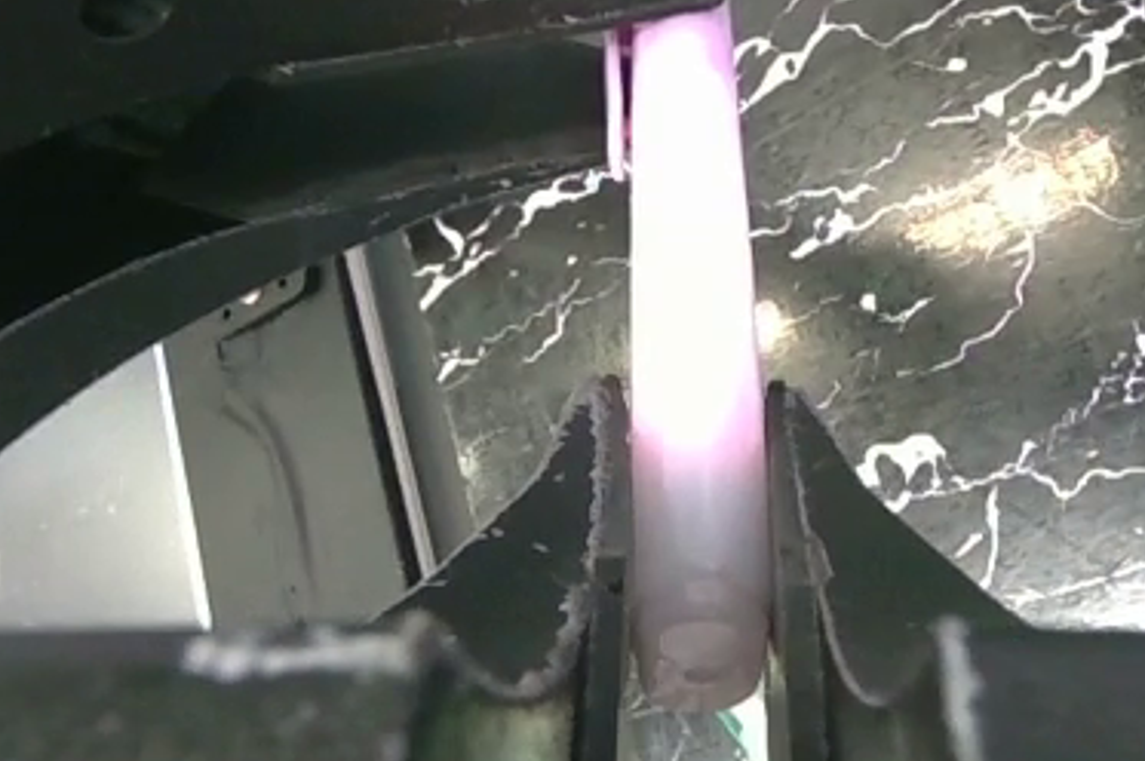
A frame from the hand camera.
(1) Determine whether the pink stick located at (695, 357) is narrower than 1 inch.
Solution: Yep.
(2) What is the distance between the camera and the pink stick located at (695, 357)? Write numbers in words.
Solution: Five inches.
